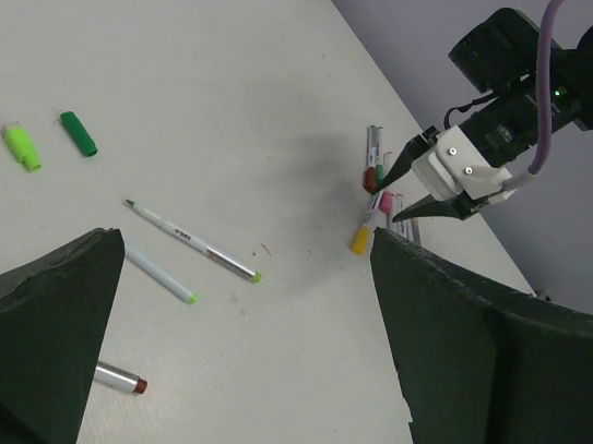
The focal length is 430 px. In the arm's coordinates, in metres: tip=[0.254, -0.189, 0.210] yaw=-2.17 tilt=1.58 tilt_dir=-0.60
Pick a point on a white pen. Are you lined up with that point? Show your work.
White pen: at (152, 270)
Where the gripper would land if lowered vertically: (86, 374)
Offset right in the picture: about 0.029 m
Offset up in the picture: about 0.082 m
Picture right, in the arm's axes = (cos(yaw), sin(yaw)) = (cos(-2.17), sin(-2.17)) = (-0.564, -0.826)
Picture up, in the arm's axes = (-sin(yaw), cos(yaw)) = (0.826, -0.564)
Move = offset right * picture right + offset up * picture up = 0.029 * (-0.564, -0.826) + 0.082 * (0.826, -0.564) = (0.051, -0.070) m
New position = tip + move = (0.254, -0.189) + (0.051, -0.070) = (0.305, -0.259) m
Length of the move = sqrt(0.051^2 + (-0.070)^2) = 0.087 m
Lined up (within 0.02 m)? 0.087 >= 0.02, so no
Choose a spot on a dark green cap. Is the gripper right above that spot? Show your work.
Dark green cap: at (74, 128)
Where the gripper would land if lowered vertically: (86, 374)
Offset right in the picture: about -0.060 m
Offset up in the picture: about 0.183 m
Picture right, in the arm's axes = (cos(yaw), sin(yaw)) = (cos(-2.17), sin(-2.17)) = (-0.564, -0.826)
Picture up, in the arm's axes = (-sin(yaw), cos(yaw)) = (0.826, -0.564)
Move = offset right * picture right + offset up * picture up = -0.060 * (-0.564, -0.826) + 0.183 * (0.826, -0.564) = (0.185, -0.054) m
New position = tip + move = (0.254, -0.189) + (0.185, -0.054) = (0.439, -0.243) m
Length of the move = sqrt(0.185^2 + (-0.054)^2) = 0.193 m
Lined up (within 0.02 m)? 0.193 >= 0.02, so no
